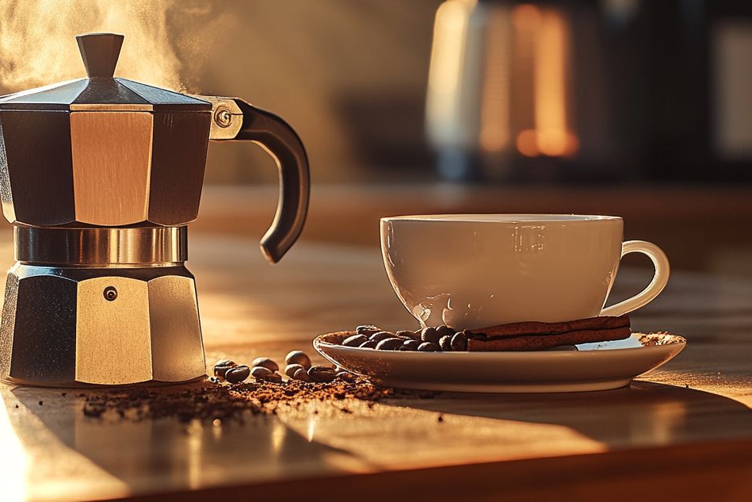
sensor-to-pile of coffee beans at column 272, row 372 distance: 86.4 centimeters.
the spilled coffee grounds len: 13.5 centimeters.
the white ceramic cup tip-to-tip length: 11.8 centimeters.
the white saucer length estimate: 14.0 centimeters.
the cinnamon stick at column 546, row 335 width across: 1.0 centimeters.
